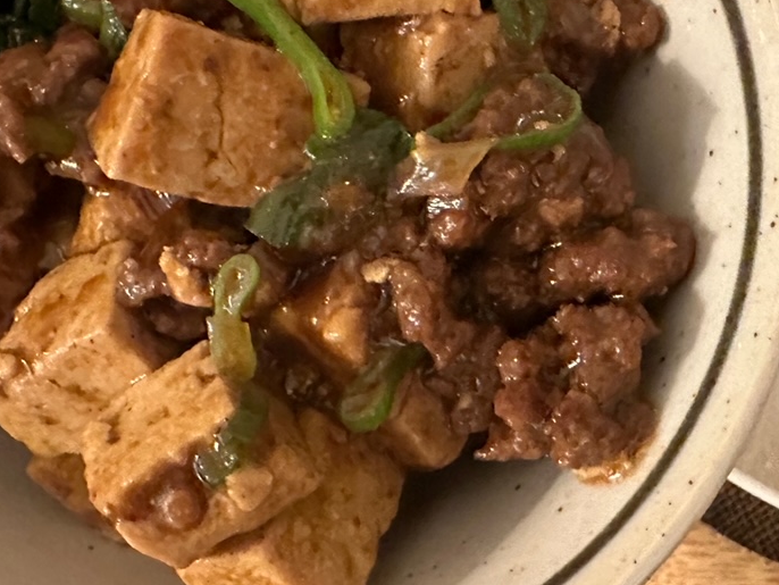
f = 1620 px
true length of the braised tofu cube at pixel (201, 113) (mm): 36
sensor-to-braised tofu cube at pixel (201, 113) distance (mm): 220
